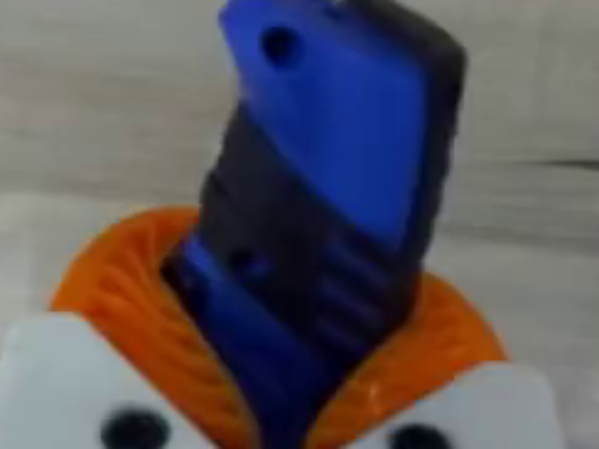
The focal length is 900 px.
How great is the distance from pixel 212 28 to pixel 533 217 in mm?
131

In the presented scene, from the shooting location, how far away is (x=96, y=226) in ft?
1.044

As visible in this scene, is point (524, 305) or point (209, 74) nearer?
point (209, 74)

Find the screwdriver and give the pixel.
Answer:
[325,116]

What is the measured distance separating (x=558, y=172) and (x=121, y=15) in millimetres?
159

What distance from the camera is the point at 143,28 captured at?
29.3 centimetres

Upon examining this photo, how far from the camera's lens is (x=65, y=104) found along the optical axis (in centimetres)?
30.2

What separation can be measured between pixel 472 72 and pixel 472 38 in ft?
0.038

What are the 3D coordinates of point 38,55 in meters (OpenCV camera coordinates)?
(-0.088, -0.057, 0.295)

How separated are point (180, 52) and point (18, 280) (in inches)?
4.13

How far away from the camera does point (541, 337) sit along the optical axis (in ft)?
1.114

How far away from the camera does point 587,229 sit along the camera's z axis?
325 mm

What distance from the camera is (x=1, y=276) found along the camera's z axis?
325 millimetres

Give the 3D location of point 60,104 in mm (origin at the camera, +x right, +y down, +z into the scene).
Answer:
(-82, -41, 302)

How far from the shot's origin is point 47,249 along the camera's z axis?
1.053ft

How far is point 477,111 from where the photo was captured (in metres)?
0.308
